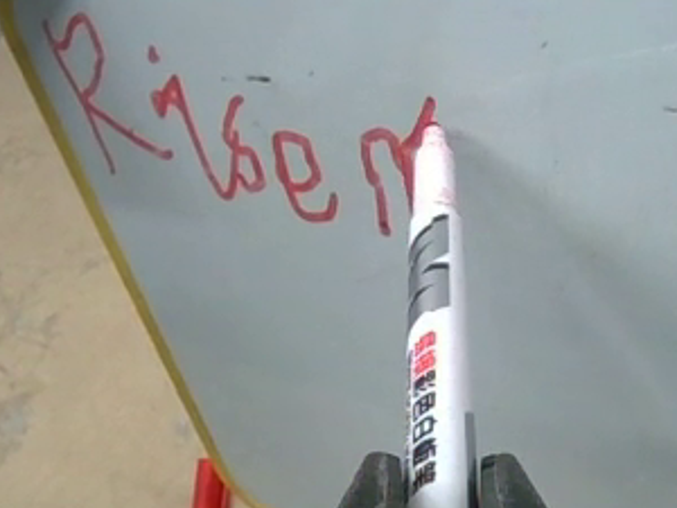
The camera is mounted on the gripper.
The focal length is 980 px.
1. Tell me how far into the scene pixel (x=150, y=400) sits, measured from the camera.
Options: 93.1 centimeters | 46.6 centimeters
46.6 centimeters
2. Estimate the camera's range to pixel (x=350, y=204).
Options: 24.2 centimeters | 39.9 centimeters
24.2 centimeters
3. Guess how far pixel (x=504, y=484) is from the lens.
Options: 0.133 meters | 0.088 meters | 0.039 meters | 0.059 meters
0.133 meters
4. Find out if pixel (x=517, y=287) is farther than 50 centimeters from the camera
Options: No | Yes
No
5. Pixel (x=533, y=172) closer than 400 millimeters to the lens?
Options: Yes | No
Yes
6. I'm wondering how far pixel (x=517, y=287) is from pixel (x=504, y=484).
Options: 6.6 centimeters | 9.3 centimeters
9.3 centimeters
